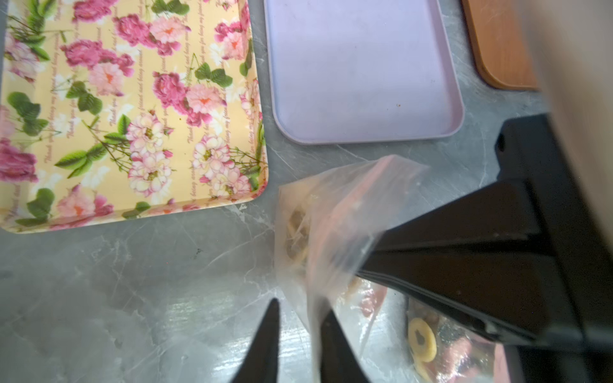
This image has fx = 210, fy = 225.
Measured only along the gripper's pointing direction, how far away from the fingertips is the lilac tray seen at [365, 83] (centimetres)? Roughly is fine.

about 21 centimetres

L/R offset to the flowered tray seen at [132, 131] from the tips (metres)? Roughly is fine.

left 0.15 metres

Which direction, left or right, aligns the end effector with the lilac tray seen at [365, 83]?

right

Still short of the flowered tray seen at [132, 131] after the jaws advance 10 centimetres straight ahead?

yes

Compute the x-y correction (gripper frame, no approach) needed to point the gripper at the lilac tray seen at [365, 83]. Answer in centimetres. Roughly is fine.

right 8 centimetres, then up 8 centimetres

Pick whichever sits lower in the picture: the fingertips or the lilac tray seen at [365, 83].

the fingertips

